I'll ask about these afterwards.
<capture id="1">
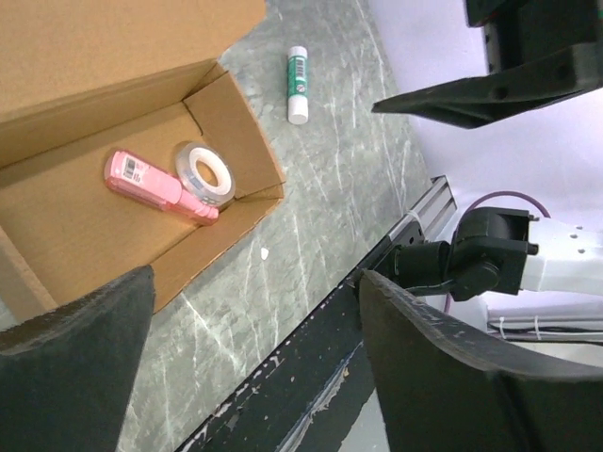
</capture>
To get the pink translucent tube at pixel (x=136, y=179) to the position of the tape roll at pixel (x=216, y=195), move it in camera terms 4.4 centimetres right, 0.7 centimetres down and 3.9 centimetres forward.
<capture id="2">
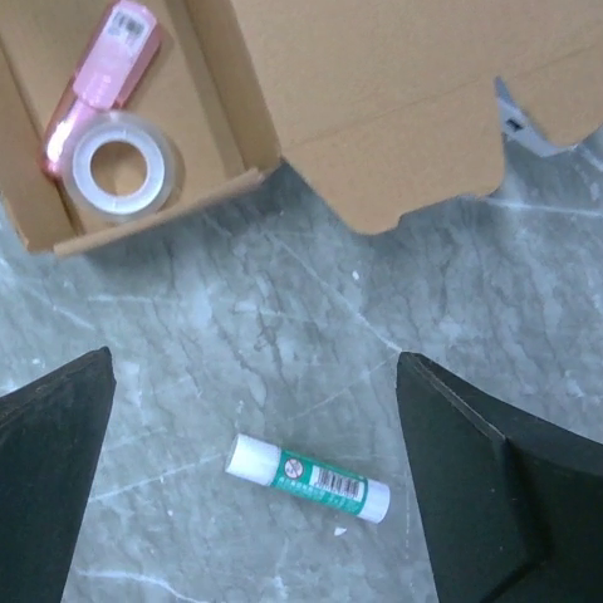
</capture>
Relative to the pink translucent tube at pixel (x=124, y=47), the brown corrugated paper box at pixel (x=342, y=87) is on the right in the image.
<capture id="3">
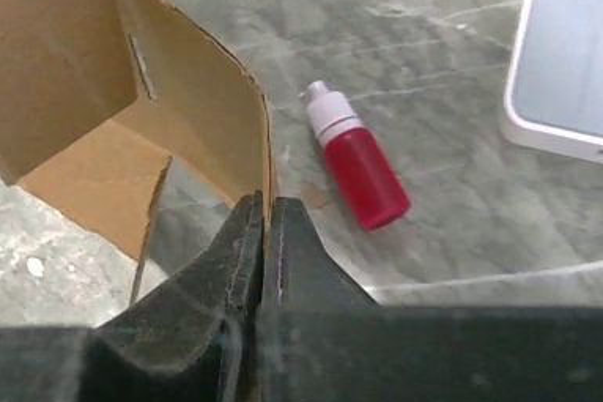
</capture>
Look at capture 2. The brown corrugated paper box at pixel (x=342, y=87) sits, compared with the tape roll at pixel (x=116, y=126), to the right in the photo.
